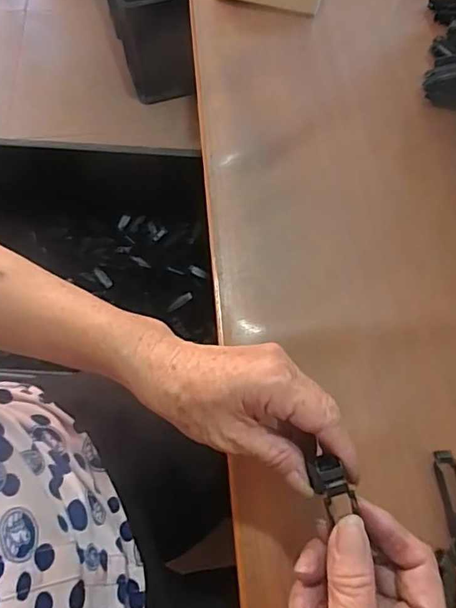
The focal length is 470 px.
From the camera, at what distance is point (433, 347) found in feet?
1.340

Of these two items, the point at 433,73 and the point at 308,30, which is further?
the point at 308,30

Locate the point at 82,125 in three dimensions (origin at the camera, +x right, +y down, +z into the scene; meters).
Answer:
(-0.417, -0.515, 1.308)

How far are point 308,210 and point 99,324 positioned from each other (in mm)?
240

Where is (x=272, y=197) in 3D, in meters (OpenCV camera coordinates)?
(0.045, -0.108, 0.460)

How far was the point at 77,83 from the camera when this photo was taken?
1327 mm

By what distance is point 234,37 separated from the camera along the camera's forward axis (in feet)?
1.744

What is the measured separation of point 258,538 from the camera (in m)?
0.360

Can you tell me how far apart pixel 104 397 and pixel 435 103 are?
481mm

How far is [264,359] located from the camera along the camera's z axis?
0.286m

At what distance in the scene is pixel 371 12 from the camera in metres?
0.563

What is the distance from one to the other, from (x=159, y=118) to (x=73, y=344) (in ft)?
3.650

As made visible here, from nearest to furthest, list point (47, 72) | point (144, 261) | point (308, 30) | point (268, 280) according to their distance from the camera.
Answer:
1. point (268, 280)
2. point (308, 30)
3. point (144, 261)
4. point (47, 72)

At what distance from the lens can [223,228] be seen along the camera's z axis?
444mm

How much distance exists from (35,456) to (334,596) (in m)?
0.238

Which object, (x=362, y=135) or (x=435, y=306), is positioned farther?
(x=362, y=135)

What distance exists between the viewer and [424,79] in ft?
1.653

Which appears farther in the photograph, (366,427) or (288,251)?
(288,251)

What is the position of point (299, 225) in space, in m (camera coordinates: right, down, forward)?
(0.070, -0.077, 0.450)

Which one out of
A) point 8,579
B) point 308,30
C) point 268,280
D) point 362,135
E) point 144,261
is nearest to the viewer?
point 8,579

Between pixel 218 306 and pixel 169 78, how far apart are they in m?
1.017

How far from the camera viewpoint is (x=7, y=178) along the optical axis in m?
0.886

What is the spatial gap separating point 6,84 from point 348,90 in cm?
122.6
